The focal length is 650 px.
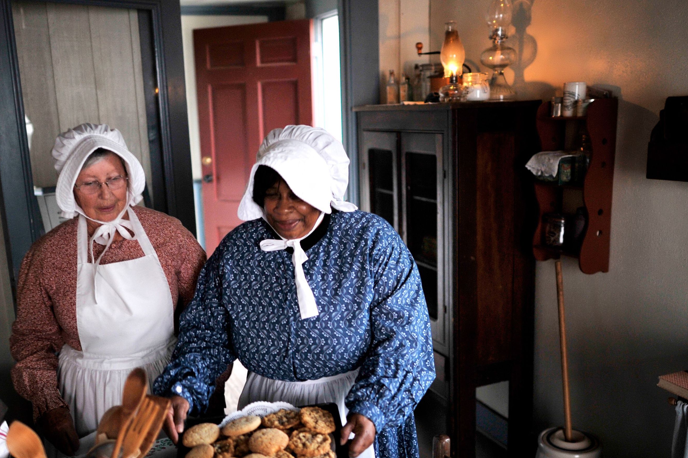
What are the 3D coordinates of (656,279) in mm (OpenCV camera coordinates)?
(1165, 191, 2449)

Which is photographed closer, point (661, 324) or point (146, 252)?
point (146, 252)

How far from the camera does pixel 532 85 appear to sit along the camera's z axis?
9.82 feet

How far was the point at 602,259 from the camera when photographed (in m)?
2.64

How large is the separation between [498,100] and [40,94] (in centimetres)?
199

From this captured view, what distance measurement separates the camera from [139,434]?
1042 mm

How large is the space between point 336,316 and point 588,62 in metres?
1.64

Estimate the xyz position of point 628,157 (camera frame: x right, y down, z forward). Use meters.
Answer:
(1.08, -0.27, 2.52)

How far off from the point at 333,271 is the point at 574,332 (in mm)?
1561

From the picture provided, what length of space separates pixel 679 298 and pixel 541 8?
137cm

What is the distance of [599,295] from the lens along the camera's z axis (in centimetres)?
271

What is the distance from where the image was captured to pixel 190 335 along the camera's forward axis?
69.1 inches

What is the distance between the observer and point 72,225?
79.0 inches

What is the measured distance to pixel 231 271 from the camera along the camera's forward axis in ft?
5.90

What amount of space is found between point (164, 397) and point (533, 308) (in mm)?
2070

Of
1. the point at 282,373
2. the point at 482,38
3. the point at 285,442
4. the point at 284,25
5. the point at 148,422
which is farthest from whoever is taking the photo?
the point at 284,25

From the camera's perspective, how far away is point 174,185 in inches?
122

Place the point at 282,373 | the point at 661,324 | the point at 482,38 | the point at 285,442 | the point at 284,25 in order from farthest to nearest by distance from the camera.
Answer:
1. the point at 284,25
2. the point at 482,38
3. the point at 661,324
4. the point at 282,373
5. the point at 285,442

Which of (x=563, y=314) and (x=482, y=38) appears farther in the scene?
(x=482, y=38)

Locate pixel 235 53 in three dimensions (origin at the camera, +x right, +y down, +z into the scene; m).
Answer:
(-0.81, -1.31, 4.93)

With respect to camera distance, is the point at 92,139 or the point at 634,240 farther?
the point at 634,240

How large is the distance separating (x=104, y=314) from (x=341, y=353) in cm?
73

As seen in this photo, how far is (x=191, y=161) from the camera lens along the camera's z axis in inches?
128
